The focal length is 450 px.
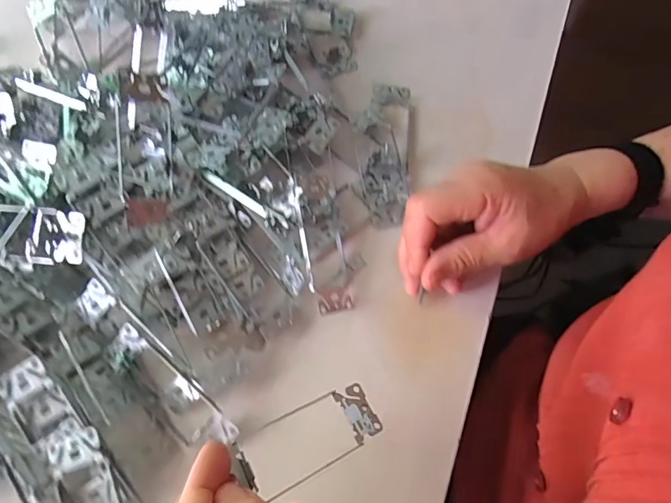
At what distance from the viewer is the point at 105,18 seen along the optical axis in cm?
39.9

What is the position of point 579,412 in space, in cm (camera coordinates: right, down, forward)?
(14.9, 9.8, 27.2)

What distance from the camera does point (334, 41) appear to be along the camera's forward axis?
41.2cm

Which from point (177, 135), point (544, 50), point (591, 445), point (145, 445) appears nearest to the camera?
point (591, 445)

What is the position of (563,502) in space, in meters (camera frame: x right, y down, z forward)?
(0.135, 0.149, 0.264)

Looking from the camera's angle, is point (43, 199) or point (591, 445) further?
point (43, 199)

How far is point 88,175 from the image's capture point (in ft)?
1.067

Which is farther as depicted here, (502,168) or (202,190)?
(202,190)

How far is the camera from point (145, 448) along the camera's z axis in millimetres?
298

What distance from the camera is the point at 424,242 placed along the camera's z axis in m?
0.301

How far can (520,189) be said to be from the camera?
0.297m

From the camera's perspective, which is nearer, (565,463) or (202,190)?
(565,463)

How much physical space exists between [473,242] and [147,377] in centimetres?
24.8

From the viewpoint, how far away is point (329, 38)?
41.1 centimetres

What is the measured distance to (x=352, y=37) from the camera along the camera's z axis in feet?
1.387

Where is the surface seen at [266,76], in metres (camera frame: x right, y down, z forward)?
(-0.055, -0.139, 0.356)

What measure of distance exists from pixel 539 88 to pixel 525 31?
0.398 feet

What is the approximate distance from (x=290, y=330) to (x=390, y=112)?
212mm

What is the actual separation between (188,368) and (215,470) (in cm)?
9.8

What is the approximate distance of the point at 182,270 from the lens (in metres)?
0.321

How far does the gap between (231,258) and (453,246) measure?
0.530 feet

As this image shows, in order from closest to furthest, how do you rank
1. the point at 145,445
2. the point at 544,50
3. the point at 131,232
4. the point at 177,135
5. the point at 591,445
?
1. the point at 591,445
2. the point at 145,445
3. the point at 131,232
4. the point at 177,135
5. the point at 544,50
